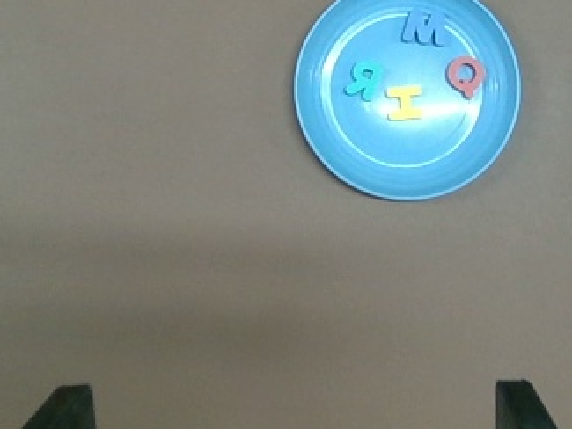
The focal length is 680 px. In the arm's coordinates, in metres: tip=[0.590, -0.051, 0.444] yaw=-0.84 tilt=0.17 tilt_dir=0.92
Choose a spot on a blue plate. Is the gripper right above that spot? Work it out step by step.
Blue plate: pixel (391, 167)
Spot straight below the gripper: (342, 234)
Offset right in the image ≈ 0.045 m
Offset up in the image ≈ 0.058 m
Image right, in the arm's axes = (cos(yaw), sin(yaw)) = (cos(-0.84), sin(-0.84)) = (0.667, -0.745)
Image up, in the arm's axes = (-sin(yaw), cos(yaw)) = (0.745, 0.667)
Move = offset right × image right + offset up × image up = 0.045 × (0.667, -0.745) + 0.058 × (0.745, 0.667) = (0.073, 0.005) m
Target = tip + move = (0.590, -0.051) + (0.073, 0.005) = (0.663, -0.046) m
Distance to move = √(0.073² + 0.005²) = 0.073 m
Lined up (within 0.02 m)? 0.073 ≥ 0.02, so no
